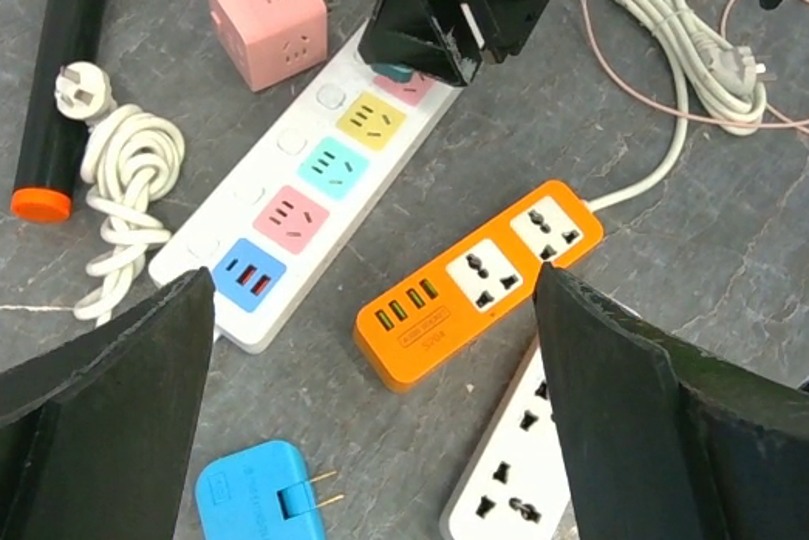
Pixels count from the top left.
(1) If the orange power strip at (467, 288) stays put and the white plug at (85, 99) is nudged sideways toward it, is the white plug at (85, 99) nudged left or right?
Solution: right
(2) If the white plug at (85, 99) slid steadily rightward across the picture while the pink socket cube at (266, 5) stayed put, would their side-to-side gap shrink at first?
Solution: yes
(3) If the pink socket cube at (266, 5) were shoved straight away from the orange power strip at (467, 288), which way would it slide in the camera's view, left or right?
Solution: left
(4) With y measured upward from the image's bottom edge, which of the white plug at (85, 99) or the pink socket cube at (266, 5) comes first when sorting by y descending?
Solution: the pink socket cube
